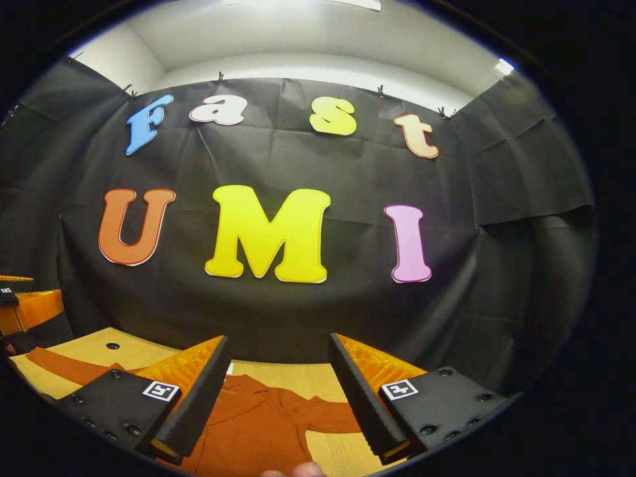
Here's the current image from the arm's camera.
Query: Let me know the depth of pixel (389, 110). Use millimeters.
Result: 847
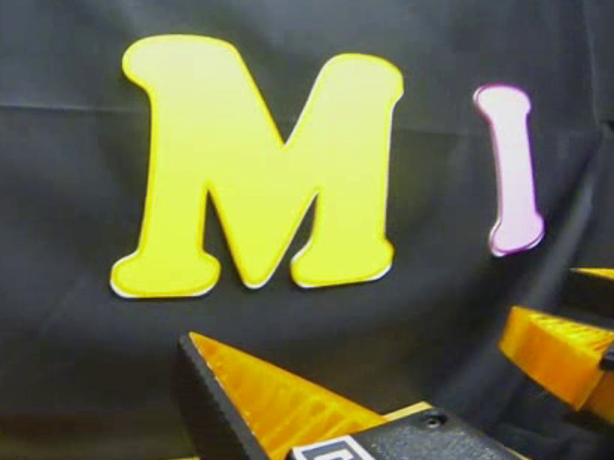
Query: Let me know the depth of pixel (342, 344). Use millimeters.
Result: 622
